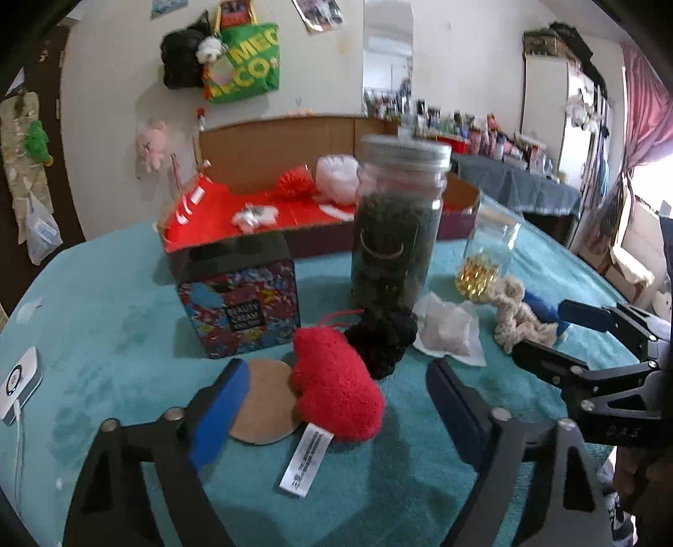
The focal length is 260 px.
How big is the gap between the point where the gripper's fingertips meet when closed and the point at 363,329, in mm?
29

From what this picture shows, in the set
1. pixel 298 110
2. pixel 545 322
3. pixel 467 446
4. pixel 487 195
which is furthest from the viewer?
pixel 298 110

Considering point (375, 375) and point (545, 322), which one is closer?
point (375, 375)

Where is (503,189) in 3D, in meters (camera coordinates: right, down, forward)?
(0.675, -0.415, 0.828)

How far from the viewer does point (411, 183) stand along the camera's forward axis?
12.6 centimetres

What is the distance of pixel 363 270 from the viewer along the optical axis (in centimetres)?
17.3

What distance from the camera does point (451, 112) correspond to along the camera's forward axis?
3.907ft

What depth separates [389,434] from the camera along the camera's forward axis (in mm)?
122

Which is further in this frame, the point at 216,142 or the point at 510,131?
the point at 510,131

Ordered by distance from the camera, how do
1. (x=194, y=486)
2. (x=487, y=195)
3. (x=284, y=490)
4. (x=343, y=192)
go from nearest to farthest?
(x=194, y=486) → (x=284, y=490) → (x=343, y=192) → (x=487, y=195)

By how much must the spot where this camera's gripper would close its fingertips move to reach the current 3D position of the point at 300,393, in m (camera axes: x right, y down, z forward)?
(-0.020, 0.021, 0.002)

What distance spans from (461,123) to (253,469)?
1.651 meters

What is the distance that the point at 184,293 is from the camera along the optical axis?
0.404 ft

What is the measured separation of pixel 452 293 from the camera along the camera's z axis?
21.9 cm

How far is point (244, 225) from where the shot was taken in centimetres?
29.8

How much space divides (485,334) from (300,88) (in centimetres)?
133.4

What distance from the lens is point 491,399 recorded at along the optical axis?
0.134 meters

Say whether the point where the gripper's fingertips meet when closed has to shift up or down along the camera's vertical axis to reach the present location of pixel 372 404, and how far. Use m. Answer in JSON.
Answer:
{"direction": "down", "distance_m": 0.019}

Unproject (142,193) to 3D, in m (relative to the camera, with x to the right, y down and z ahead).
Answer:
(-1.039, -0.528, 1.020)

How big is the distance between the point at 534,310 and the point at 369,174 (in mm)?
192

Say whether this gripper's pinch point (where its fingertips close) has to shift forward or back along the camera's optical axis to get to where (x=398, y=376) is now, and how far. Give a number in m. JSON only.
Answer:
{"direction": "forward", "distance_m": 0.023}

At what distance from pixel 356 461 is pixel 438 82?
5.654 feet

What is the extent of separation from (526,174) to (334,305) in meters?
1.196

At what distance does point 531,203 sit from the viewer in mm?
907

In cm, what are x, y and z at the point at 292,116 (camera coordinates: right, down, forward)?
(-7.6, -30.1, 36.5)

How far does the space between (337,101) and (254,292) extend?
1334 mm

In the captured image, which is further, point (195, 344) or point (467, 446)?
point (195, 344)
